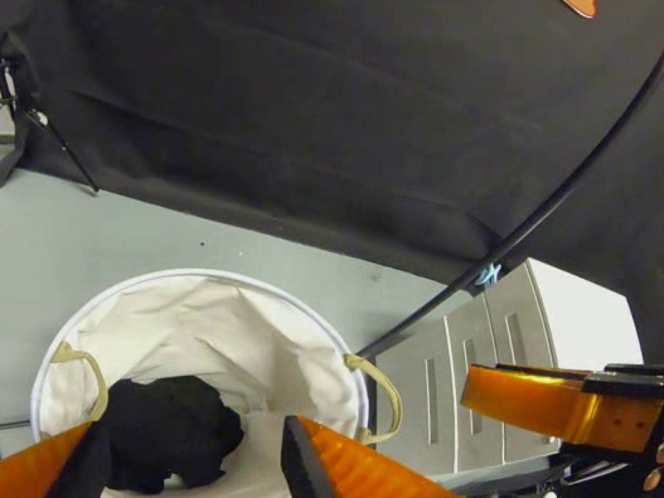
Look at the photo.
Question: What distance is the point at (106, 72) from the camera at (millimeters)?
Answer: Roughly 668 millimeters from the viewpoint.

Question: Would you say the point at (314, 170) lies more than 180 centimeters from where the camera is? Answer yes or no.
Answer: No

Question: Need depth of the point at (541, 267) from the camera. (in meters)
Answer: Its depth is about 0.672 meters.

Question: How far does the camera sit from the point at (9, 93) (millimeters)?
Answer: Depth: 583 millimeters.

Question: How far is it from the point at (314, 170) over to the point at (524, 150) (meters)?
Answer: Roughly 0.543 meters.

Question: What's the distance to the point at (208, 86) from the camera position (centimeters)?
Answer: I'd say 72.9 centimeters.

